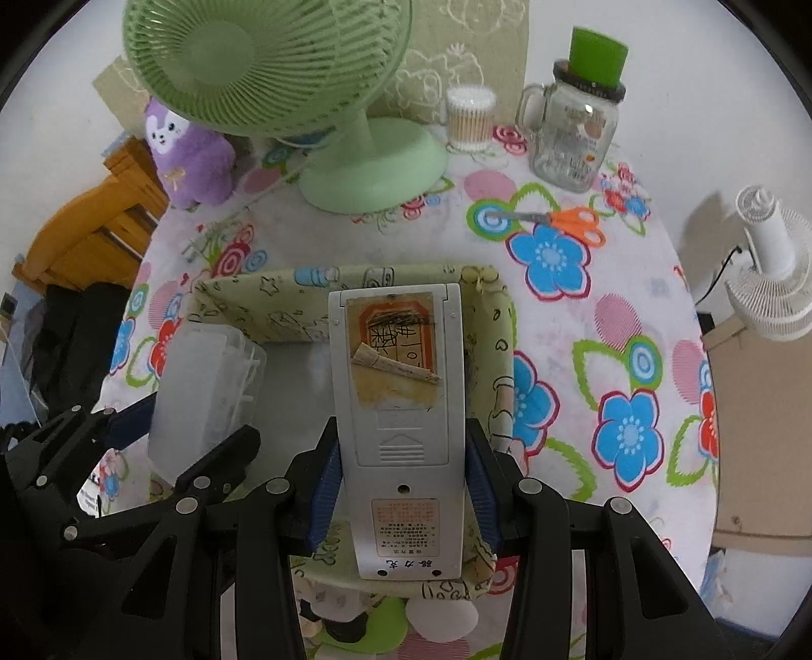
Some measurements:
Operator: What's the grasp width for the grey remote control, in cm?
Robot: 4.2 cm
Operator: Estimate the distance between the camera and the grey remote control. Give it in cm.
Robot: 9.9 cm
